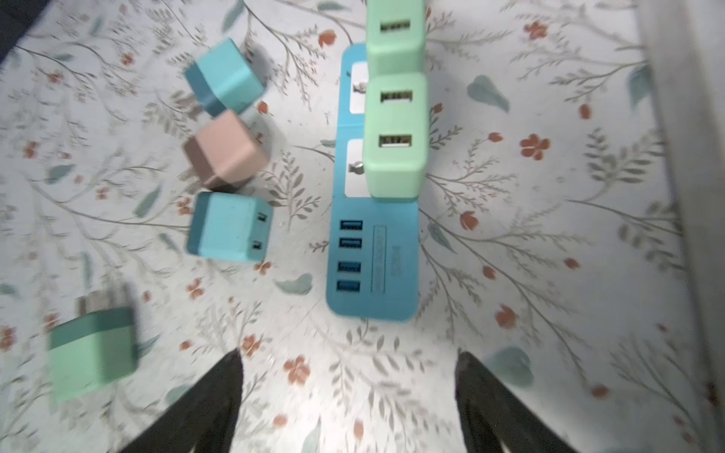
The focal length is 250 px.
**Question:** Scanning the image column by column from left to right, which do you reach first, the green plug located at (91, 346) or the teal plug located at (396, 140)?
**Answer:** the green plug

**Question:** In Hebrew reading order, which of the blue socket cube located at (232, 219) or the blue power strip would be read last?
**Answer:** the blue socket cube

**Question:** An instruction says 'move ___ from the green plug located at (91, 346) to reach the blue socket cube located at (232, 219)' in the camera's view. Which word would make it wrong, left or right?
**Answer:** left

**Question:** Cropping slivers off the image's lower edge, which object is lost sooner, the blue socket cube located at (232, 219) or the green plug located at (91, 346)?
**Answer:** the green plug

